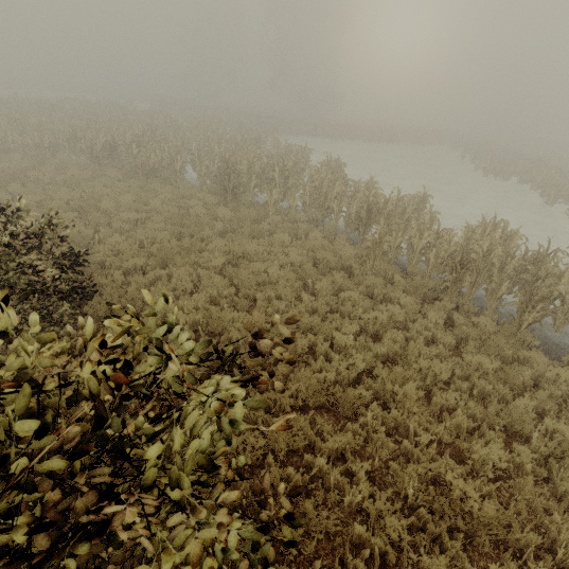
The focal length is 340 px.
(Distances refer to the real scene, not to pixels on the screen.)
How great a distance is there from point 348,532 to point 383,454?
47.8 inches

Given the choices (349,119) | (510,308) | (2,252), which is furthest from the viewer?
(349,119)

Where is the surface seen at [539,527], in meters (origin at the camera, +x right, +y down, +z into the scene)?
(3.49, 3.30, 4.53)

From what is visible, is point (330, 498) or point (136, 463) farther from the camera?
point (330, 498)

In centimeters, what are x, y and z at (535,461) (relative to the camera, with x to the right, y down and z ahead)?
(408, 286, 535)

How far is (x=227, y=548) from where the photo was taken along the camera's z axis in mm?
2085

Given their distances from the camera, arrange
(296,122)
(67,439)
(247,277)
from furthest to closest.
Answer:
(296,122), (247,277), (67,439)

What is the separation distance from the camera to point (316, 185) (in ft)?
50.7

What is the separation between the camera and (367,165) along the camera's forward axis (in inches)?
1097

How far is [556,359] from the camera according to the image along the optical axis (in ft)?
24.9

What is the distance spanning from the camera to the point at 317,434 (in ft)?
18.3

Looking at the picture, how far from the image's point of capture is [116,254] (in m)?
10.0

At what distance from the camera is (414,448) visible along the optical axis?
17.1 ft

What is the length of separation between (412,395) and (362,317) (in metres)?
2.41

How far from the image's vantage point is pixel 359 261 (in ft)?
34.2

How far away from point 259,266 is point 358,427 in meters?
5.41

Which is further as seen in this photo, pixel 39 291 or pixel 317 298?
pixel 317 298

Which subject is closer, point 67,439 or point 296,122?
point 67,439

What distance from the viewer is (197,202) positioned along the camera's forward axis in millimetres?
13472
